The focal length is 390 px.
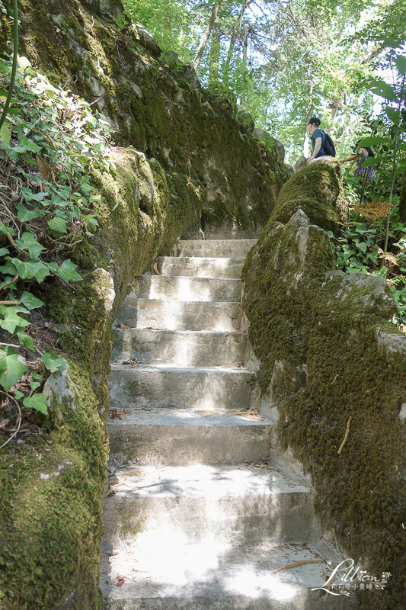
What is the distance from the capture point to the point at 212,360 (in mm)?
3303

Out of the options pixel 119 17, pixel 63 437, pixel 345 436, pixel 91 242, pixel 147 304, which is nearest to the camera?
pixel 63 437

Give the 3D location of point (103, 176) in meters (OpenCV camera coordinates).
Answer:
(-0.68, -0.88, 2.69)

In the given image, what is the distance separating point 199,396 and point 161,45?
5789mm

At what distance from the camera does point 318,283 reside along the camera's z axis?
8.29 feet

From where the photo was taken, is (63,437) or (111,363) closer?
(63,437)

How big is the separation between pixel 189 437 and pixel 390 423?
1.19 meters

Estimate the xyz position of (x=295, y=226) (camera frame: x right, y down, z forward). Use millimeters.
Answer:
(685, -586, 2910)

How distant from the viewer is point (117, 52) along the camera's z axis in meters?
5.22

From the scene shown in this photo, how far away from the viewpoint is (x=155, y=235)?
4.37 meters

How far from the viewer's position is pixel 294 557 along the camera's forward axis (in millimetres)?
2006

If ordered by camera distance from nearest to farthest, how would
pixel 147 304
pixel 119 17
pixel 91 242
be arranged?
pixel 91 242 → pixel 147 304 → pixel 119 17

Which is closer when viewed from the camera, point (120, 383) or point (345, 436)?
point (345, 436)

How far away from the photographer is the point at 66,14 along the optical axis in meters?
4.34

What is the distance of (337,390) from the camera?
210 cm

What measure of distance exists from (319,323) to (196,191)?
484cm

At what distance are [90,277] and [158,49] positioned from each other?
5.70 metres

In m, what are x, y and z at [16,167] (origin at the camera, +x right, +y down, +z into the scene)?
(-0.89, -0.65, 1.86)

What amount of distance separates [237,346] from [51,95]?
7.37 feet

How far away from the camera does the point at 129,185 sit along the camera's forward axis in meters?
3.27

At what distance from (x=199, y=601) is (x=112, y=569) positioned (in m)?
0.42

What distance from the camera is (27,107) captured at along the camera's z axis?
2.19 m
